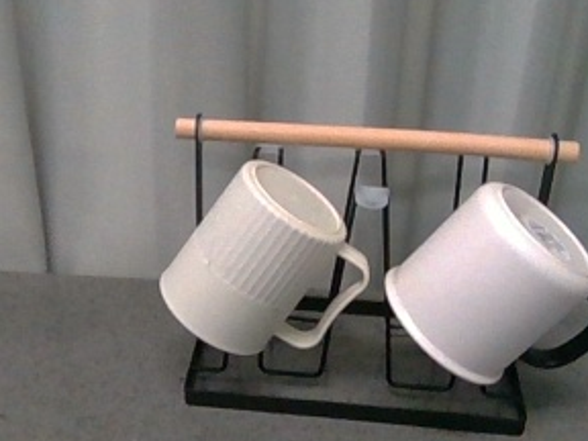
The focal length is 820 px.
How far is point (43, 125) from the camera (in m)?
0.65
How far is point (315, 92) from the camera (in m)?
0.61
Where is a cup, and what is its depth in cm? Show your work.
Pixel: (272, 237)
Endpoints: (210, 344), (326, 199)
Apparent size = sqrt((326 - 210)**2 + (344 - 199)**2) = 186 px
Physical size ~ 11.3 cm
Depth = focal length * physical size / apparent size = 820 * 11.3 / 186 = 49.8 cm
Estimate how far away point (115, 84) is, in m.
0.61
